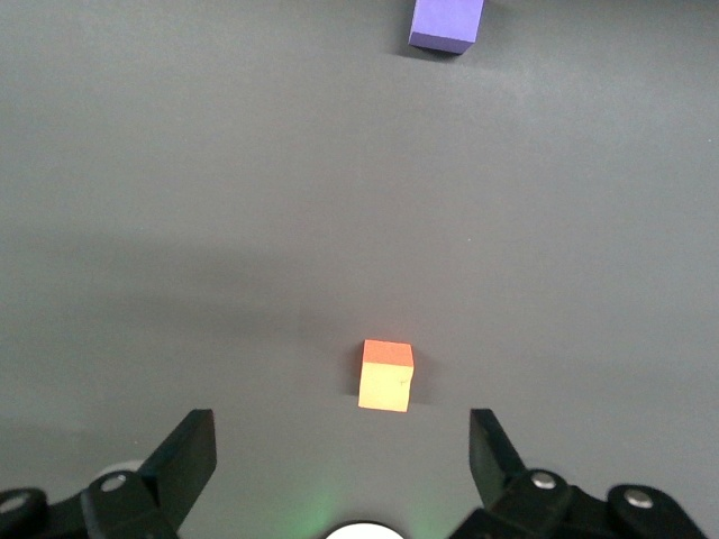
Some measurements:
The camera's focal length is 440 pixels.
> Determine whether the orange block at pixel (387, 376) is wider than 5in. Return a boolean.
false
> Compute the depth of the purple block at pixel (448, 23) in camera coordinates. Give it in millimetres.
410mm
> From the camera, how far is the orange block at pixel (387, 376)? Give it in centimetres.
51.6cm
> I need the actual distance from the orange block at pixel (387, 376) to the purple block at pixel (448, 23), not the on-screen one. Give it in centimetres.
38.0cm
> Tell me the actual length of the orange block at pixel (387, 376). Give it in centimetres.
8.6cm
